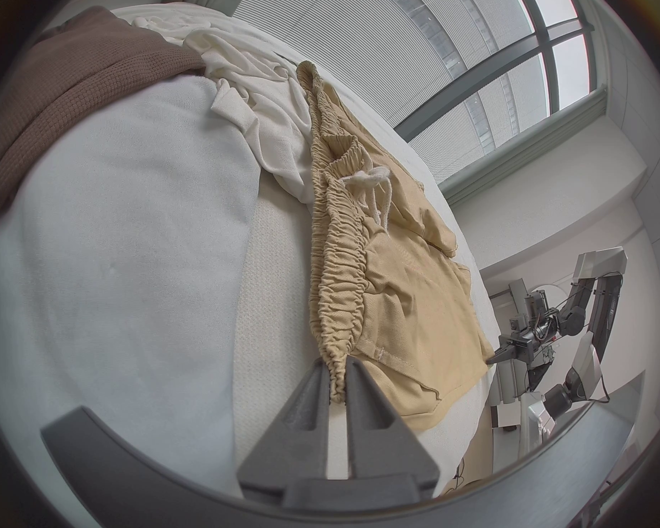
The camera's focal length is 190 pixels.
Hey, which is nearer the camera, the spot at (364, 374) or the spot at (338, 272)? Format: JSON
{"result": "spot at (364, 374)"}

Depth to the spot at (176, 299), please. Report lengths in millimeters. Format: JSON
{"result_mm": 58}

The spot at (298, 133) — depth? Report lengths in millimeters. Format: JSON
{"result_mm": 130}

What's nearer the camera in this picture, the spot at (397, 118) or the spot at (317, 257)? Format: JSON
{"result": "spot at (317, 257)"}

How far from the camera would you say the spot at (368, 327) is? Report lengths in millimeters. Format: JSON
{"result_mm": 98}

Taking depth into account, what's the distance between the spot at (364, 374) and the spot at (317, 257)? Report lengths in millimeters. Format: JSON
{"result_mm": 66}

